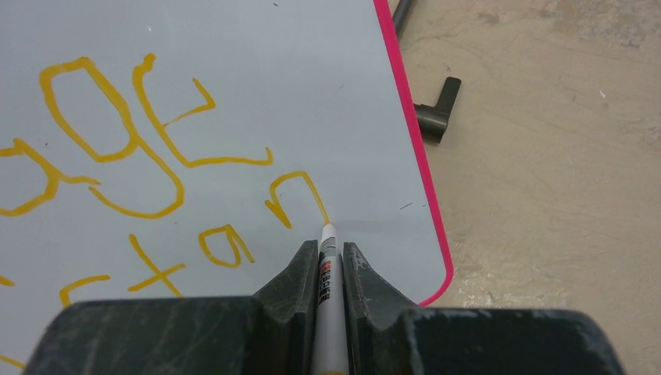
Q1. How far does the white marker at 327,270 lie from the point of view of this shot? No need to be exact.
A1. 12 centimeters, roughly.

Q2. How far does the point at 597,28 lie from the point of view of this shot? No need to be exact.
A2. 34 centimeters, roughly.

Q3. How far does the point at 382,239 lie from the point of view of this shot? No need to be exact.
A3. 21 centimeters, roughly.

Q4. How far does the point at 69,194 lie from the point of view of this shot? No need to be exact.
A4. 14 centimeters, roughly.

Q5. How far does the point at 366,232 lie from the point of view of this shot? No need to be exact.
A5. 21 centimeters, roughly.

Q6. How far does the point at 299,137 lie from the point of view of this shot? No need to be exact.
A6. 16 centimeters, roughly.

